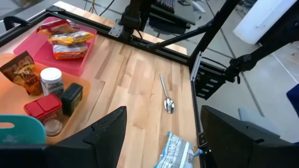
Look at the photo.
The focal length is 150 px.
**Should you shift left or right to be lined up with the red-lidded box at 43,108?
[A] right [B] left**
[B]

**Straight-line distance, gripper fingertips to the white-capped jar at 51,80?
[A] 27.2 in [B] 14.0 in [C] 52.5 in [D] 101.5 in**
[B]

**Advance the TCP 3 in along its approach direction: would it remain short of the red-lidded box at 43,108?
[A] No [B] Yes**
[B]

